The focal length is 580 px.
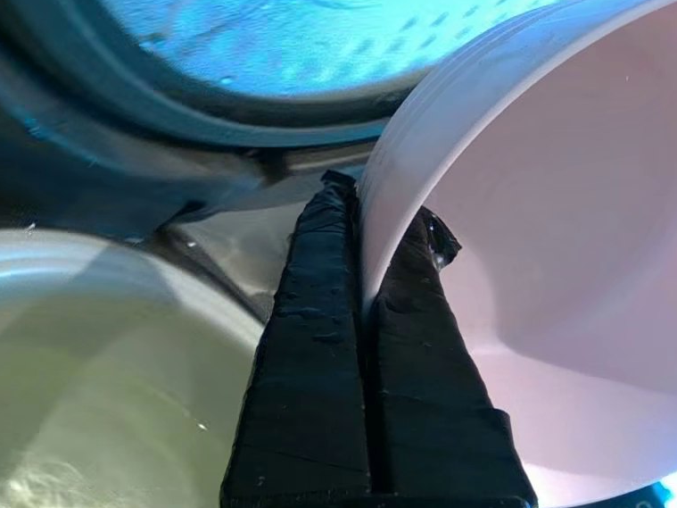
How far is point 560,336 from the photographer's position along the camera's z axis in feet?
0.653

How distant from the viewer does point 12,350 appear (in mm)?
184

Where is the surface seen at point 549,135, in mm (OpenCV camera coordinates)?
(58, -33, 163)

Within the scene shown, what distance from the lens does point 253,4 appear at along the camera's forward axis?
0.171m

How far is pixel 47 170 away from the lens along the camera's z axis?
0.180 m

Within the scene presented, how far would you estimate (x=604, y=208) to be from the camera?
178mm

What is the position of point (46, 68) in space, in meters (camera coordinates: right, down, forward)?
(-0.081, -0.051, 0.153)

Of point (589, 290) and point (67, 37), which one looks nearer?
point (67, 37)

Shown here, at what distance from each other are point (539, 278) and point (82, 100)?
0.153 meters

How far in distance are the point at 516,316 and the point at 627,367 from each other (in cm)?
3.8

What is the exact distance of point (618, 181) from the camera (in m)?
0.173

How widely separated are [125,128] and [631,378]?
18.4cm

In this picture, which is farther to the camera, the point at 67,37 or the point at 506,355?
the point at 506,355

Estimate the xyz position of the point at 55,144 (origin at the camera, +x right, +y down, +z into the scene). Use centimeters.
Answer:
(-8.8, -3.4, 17.3)

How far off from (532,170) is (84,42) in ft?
0.427

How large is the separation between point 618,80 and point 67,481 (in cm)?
22.4

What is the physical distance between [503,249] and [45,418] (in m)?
0.169

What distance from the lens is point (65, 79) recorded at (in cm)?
15.9

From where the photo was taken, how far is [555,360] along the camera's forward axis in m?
0.199

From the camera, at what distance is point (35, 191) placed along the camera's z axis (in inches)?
7.28
